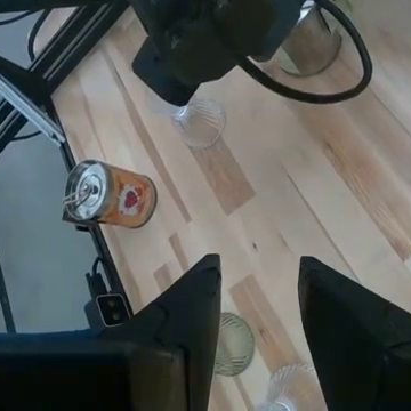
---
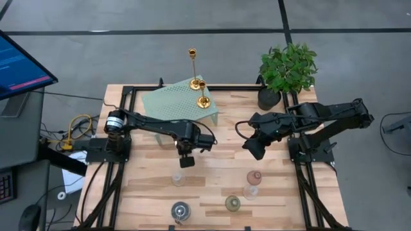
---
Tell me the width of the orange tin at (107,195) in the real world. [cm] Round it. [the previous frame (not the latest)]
7 cm
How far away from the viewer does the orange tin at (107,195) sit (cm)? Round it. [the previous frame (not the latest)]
44 cm
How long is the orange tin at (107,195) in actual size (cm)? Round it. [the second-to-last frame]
11 cm
